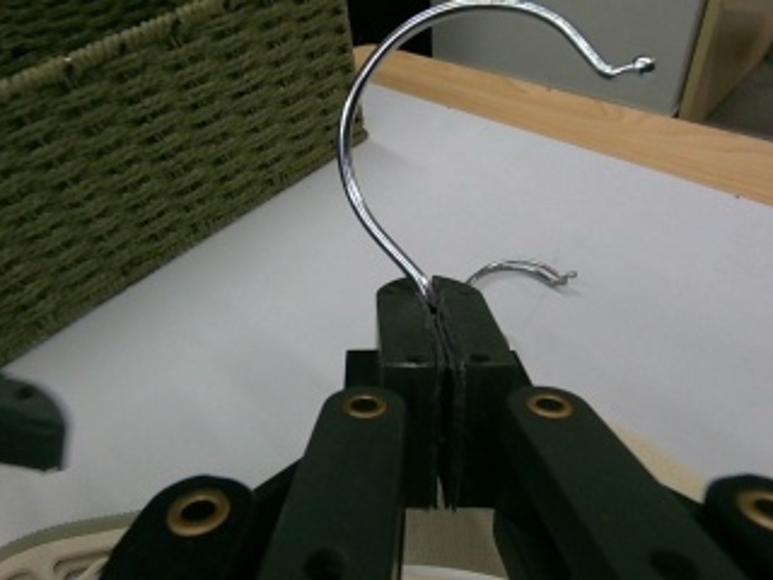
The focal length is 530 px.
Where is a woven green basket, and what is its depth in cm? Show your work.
Pixel: (61, 177)
Edges: (64, 57), (152, 269)
Span in the image = sqrt((152 - 64)^2 + (269 - 57)^2) = 230 px
Actual span: about 11.6 cm
Depth = focal length * actual span / span in the image = 530 * 11.6 / 230 = 26.7 cm
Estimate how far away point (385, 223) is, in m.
0.306
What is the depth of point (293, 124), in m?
0.327
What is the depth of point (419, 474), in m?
0.082
